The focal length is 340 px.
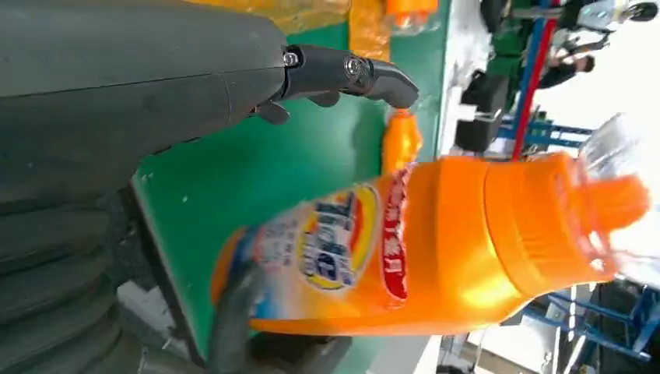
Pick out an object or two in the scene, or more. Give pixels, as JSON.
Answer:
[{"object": "bottle", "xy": [420, 241]}]

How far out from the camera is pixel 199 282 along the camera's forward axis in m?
0.364

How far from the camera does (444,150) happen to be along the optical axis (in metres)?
0.972

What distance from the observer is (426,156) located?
865 mm

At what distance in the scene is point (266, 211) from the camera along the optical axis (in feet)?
1.369
